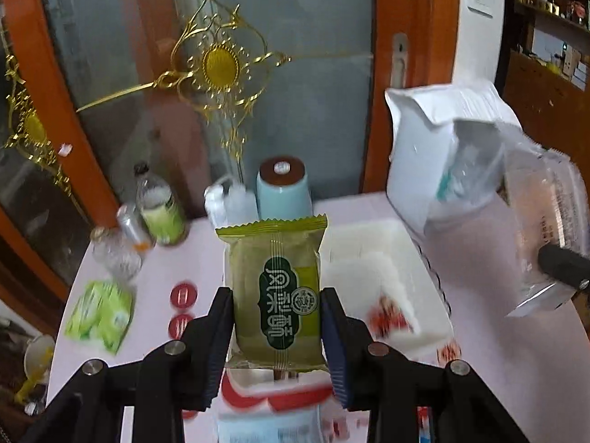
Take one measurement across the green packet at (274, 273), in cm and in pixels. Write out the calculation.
Physical span ≈ 6.2 cm
Endpoints: (271, 220), (282, 370)
Span in pixels = √((282 - 271)² + (370 - 220)²) = 150 px
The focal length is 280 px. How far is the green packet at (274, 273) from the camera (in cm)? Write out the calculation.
Depth = focal length × physical span / span in pixels = 280 × 6.2 / 150 = 11.6 cm
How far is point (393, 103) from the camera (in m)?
0.474
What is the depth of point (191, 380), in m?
0.067
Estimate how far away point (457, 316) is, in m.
0.404
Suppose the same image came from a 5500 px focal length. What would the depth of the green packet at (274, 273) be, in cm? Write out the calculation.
Depth = focal length × physical span / span in pixels = 5500 × 6.2 / 150 = 227.3 cm
